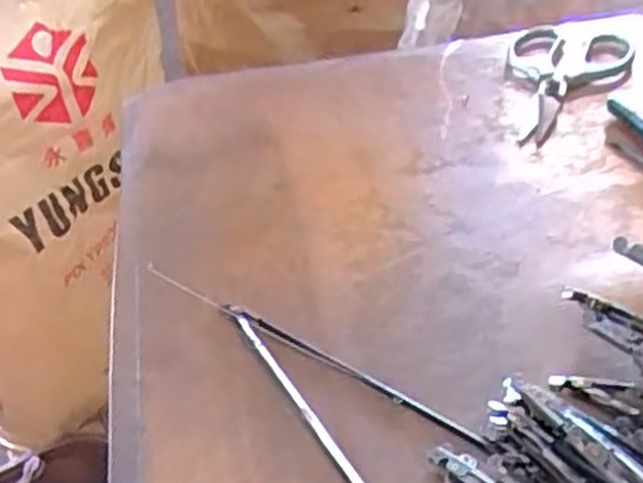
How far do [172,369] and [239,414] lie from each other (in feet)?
0.157

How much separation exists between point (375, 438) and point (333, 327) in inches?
2.96

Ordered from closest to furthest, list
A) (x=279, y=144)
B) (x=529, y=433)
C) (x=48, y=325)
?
(x=529, y=433)
(x=279, y=144)
(x=48, y=325)

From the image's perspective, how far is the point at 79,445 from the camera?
101.4cm

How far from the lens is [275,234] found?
0.480m

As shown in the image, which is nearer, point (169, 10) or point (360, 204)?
point (360, 204)

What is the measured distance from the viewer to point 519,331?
0.387m

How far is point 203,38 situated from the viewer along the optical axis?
111.0 cm

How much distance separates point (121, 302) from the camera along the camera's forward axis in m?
0.430

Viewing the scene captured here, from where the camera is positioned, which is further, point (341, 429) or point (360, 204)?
point (360, 204)

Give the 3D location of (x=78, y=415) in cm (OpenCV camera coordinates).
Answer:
(-31.3, 22.5, 100.9)

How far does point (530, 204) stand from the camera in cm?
49.2

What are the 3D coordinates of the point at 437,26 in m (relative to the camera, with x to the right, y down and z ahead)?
(0.134, -0.249, 0.943)

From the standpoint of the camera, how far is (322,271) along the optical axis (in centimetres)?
44.2

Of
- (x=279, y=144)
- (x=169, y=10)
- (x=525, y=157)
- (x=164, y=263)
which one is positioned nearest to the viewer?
(x=164, y=263)

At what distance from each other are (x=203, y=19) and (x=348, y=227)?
27.79 inches

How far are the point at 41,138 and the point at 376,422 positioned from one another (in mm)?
678

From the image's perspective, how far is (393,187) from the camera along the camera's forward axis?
512mm

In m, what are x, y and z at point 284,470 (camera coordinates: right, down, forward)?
(-0.015, 0.094, 0.324)

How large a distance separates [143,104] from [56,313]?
38.7 centimetres

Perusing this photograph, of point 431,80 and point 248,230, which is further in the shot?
point 431,80

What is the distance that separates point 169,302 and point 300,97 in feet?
0.903

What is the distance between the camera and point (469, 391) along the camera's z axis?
1.170 feet
